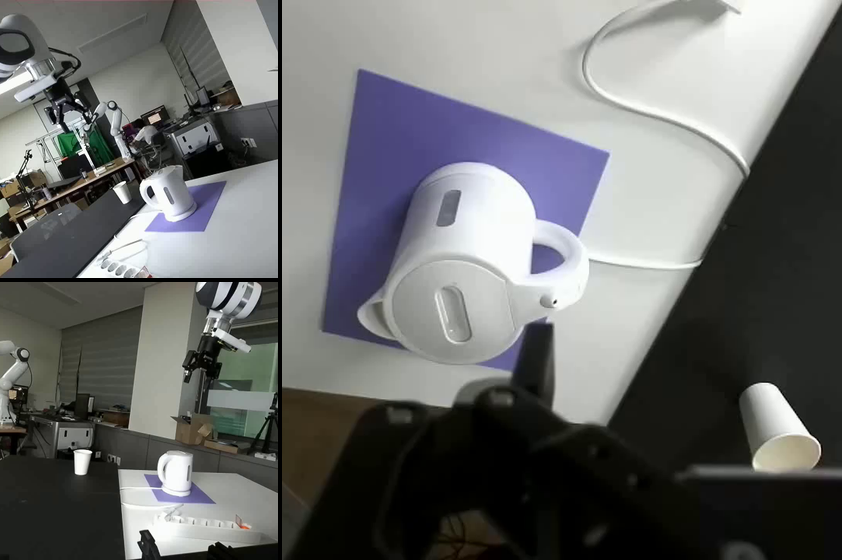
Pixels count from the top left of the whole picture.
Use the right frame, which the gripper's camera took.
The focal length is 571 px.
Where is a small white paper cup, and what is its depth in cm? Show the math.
Pixel: (770, 424)
Endpoints: (745, 434), (802, 422)
Span in the image = √((802 - 745)² + (434 - 422)²) = 58 px
Actual span ≈ 7.2 cm
Distance = focal length × actual span / span in the image = 571 × 7.2 / 58 = 70.9 cm
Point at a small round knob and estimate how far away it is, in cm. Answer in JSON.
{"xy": [547, 300], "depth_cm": 49.3}
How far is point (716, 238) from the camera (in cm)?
66.9
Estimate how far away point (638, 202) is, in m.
0.640
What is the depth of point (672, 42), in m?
0.551
